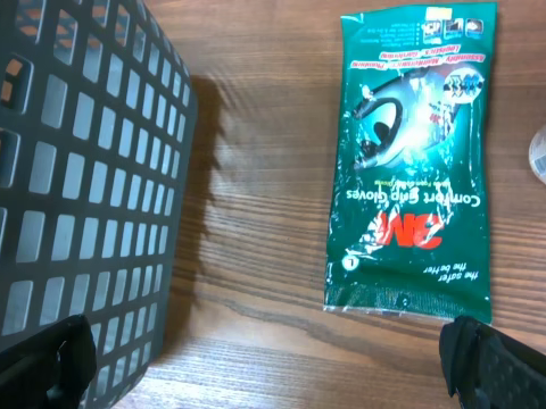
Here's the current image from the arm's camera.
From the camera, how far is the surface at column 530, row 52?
33.8 centimeters
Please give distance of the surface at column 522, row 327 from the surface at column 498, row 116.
18.9 centimeters
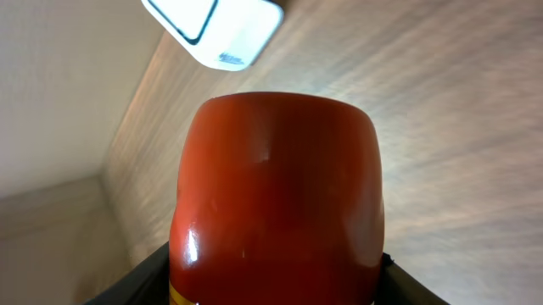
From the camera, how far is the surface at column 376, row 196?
7.3 centimeters
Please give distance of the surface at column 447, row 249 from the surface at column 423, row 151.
8.3 centimeters
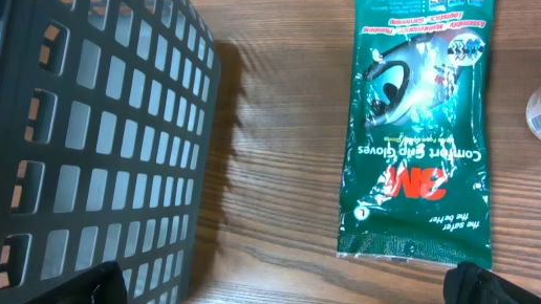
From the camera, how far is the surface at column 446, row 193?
31.2 centimeters
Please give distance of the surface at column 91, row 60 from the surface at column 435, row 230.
31.0 centimeters
